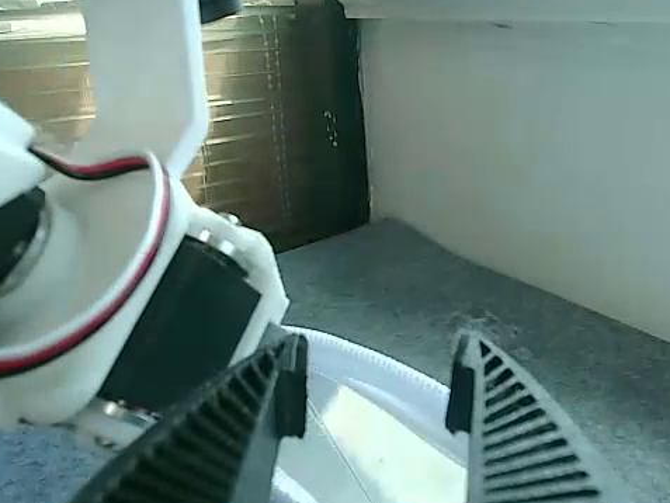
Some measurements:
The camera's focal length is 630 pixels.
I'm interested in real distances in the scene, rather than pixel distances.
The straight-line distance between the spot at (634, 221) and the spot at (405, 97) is 28 cm.
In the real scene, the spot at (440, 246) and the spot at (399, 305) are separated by 13 cm, point to point.
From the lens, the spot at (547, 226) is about 56 cm away.
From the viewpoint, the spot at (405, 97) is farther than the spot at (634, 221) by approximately 18 cm.
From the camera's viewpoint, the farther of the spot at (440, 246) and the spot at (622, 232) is the spot at (440, 246).
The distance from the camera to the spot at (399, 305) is 57 cm.
